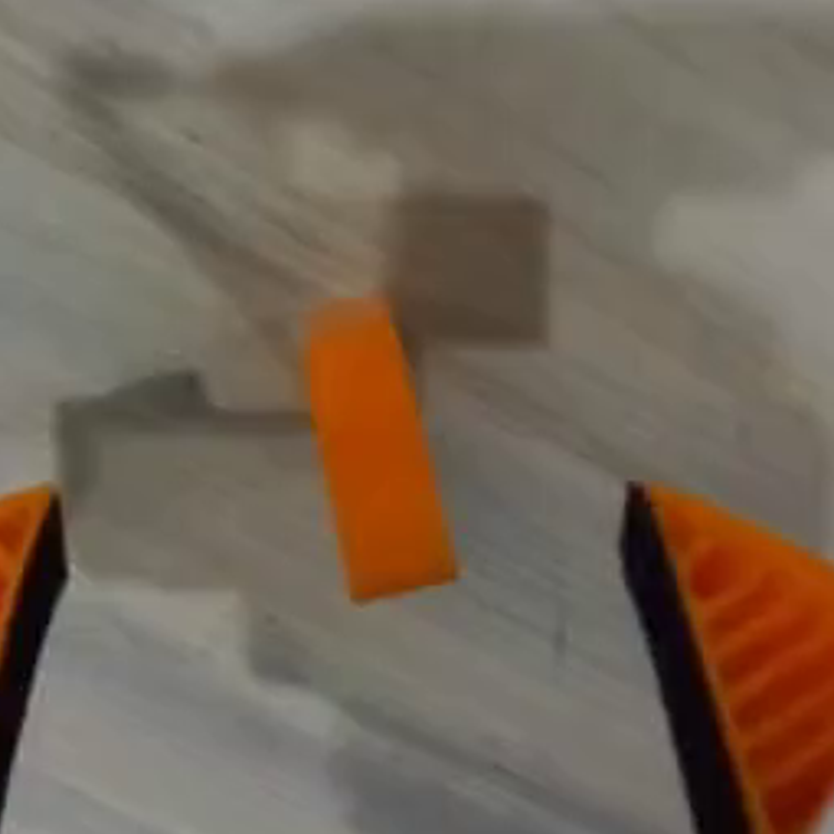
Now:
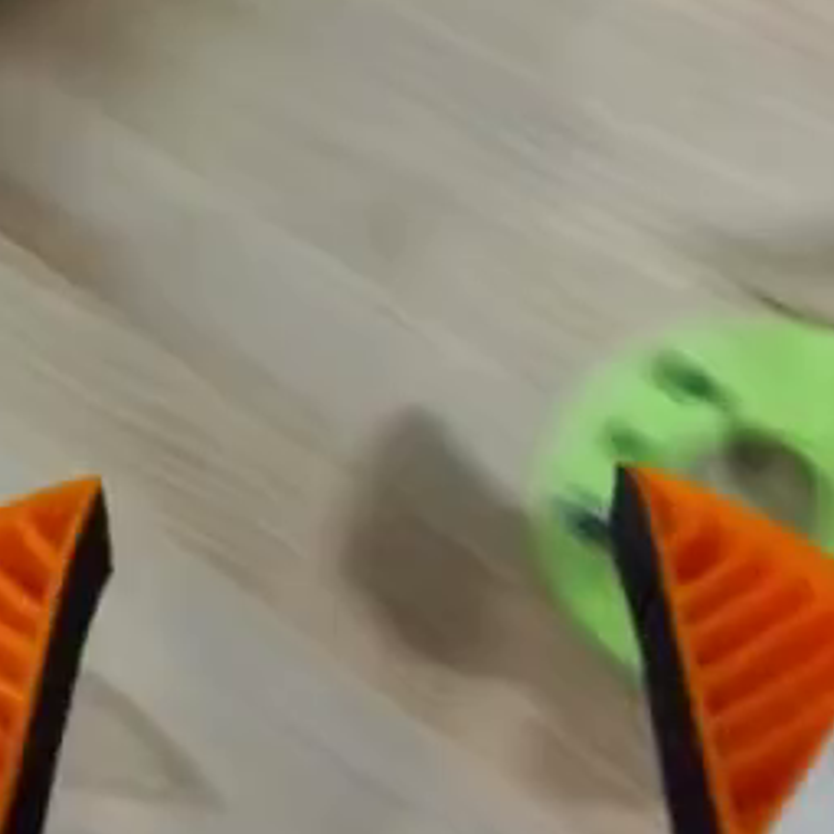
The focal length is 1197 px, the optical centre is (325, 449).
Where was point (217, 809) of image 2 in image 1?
out of view
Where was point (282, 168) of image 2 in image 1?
out of view
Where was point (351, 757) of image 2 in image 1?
out of view
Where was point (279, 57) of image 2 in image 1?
out of view
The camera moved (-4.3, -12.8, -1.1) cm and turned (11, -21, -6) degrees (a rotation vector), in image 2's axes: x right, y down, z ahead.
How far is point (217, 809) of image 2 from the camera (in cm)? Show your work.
In image 1: out of view, so can't triangulate
Depth by eye ≈ 34.0 cm
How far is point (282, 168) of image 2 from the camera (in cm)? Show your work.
In image 1: out of view, so can't triangulate
Depth by eye ≈ 32.0 cm
